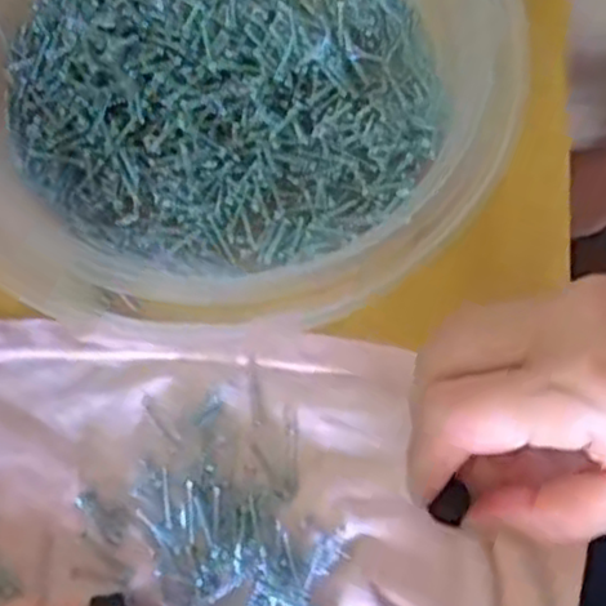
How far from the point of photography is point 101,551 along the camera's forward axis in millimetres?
285

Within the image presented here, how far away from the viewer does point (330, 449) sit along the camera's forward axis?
295mm

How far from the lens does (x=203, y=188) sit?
1.023 ft

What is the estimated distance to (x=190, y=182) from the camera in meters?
0.311

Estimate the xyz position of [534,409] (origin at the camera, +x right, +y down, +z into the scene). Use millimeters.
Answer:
(62, 28, 230)

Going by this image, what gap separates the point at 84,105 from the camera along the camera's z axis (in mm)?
315

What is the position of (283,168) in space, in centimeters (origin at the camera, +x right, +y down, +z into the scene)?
(-0.7, -5.0, 31.1)

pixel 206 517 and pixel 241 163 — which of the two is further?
pixel 241 163

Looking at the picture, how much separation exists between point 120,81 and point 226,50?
0.043 meters

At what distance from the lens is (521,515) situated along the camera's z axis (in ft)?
0.854

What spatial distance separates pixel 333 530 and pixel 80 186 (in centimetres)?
15.2

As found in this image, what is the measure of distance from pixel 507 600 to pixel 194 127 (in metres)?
0.196

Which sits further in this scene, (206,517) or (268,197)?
(268,197)

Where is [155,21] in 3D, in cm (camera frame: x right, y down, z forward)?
(-5.8, -11.1, 32.9)

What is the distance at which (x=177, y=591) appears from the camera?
278 mm

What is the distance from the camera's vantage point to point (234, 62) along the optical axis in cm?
32.3

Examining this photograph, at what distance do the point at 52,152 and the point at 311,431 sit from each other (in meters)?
0.139

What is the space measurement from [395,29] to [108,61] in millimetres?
114

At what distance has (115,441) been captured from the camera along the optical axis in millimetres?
298

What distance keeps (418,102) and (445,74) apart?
0.63 inches
